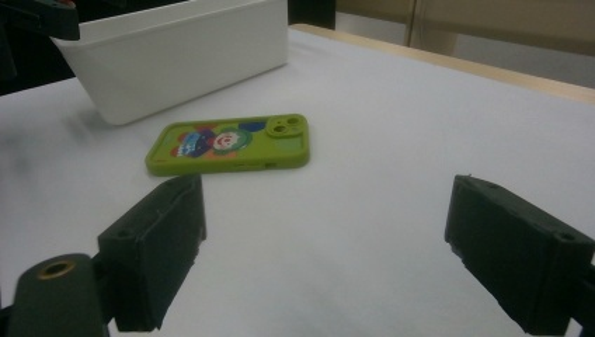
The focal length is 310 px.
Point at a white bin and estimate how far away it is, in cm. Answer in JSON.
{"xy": [152, 58], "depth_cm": 33.1}
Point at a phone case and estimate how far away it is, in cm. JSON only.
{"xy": [257, 143], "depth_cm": 28.7}
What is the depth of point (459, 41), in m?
2.139
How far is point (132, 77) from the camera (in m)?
0.329
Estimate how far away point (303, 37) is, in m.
0.557
